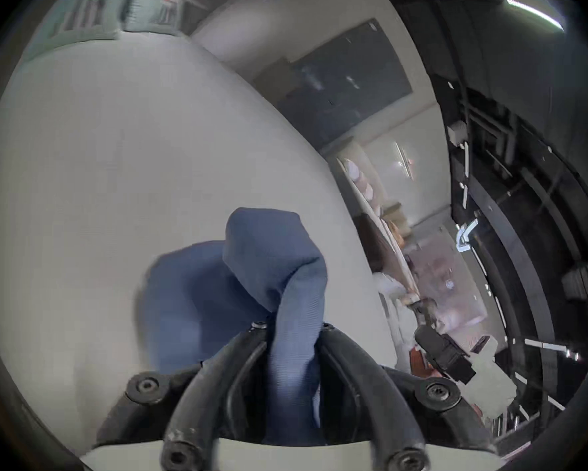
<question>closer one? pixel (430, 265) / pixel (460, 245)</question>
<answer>Pixel (460, 245)</answer>
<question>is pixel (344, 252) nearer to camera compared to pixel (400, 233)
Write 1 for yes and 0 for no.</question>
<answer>1</answer>
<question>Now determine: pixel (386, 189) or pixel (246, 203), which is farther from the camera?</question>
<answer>Pixel (386, 189)</answer>
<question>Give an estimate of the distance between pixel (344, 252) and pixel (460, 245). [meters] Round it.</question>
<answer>4.0m</answer>
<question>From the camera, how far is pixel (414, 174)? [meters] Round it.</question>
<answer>3.6m</answer>
